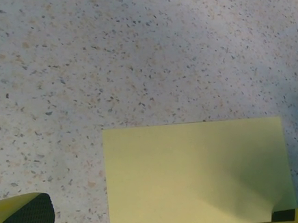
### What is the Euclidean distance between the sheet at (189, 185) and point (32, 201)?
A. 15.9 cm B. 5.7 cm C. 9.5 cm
A. 15.9 cm

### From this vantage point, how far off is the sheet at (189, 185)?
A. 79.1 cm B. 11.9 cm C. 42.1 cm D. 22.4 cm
D. 22.4 cm

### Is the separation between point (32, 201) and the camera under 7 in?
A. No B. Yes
B. Yes

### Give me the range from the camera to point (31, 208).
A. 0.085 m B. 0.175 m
A. 0.085 m

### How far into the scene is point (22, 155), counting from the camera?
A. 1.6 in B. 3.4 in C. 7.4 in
C. 7.4 in

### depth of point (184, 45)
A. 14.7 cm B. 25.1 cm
B. 25.1 cm

